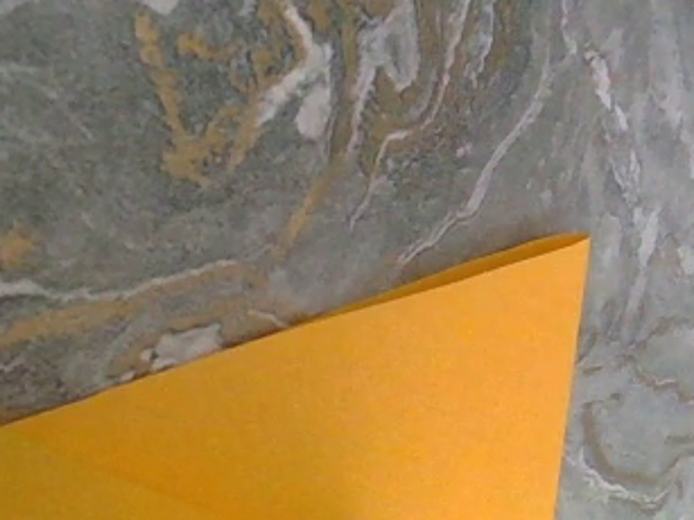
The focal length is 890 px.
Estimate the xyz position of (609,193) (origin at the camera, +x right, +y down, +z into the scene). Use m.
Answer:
(0.035, -0.009, 0.120)

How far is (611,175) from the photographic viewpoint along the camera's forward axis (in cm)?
12.0

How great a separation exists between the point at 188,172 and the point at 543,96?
51 millimetres

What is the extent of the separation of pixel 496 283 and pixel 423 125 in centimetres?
2.3

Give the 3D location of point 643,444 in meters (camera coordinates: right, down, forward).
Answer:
(0.051, 0.032, 0.153)

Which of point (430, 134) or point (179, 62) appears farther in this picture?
point (430, 134)

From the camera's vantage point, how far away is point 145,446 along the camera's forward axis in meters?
0.07

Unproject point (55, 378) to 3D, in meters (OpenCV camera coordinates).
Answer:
(-0.020, 0.008, 0.062)

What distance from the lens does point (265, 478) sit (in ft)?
0.26

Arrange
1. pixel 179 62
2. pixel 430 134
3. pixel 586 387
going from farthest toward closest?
1. pixel 586 387
2. pixel 430 134
3. pixel 179 62

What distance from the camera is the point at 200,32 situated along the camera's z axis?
6.5cm

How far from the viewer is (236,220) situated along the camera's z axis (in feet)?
0.23

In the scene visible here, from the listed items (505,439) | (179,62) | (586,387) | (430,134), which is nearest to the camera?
(179,62)

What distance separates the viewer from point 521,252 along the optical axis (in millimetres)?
105

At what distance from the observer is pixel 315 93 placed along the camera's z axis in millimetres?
75

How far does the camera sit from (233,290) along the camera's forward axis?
2.86 inches

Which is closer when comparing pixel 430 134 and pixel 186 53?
pixel 186 53

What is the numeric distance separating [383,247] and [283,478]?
24mm

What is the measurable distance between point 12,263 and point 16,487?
0.01 metres

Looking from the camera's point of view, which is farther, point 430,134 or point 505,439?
point 505,439

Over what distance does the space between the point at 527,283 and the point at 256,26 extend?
0.169 ft

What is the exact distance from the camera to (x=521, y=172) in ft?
0.33
